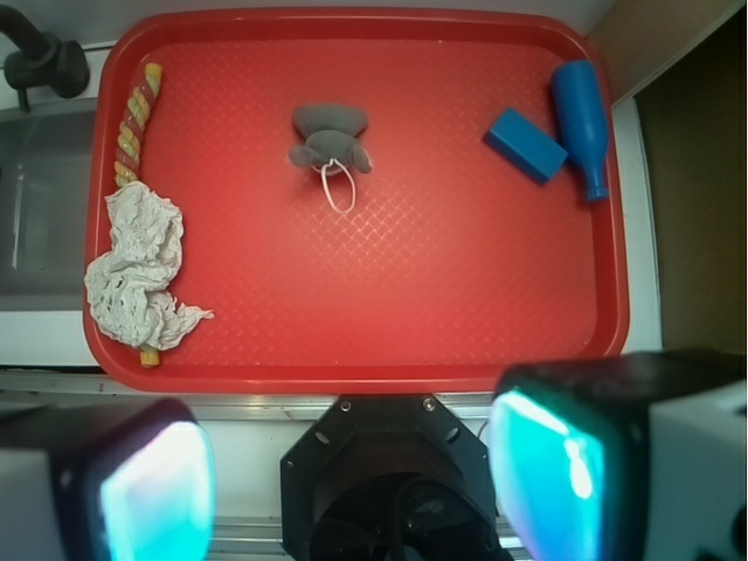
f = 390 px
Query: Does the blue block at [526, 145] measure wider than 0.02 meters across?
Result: yes
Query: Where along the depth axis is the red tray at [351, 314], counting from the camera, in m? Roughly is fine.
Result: About 0.31 meters.
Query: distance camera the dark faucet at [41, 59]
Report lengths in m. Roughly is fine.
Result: 0.29 meters, roughly.
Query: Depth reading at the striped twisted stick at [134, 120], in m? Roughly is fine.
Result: It's 0.31 meters away.
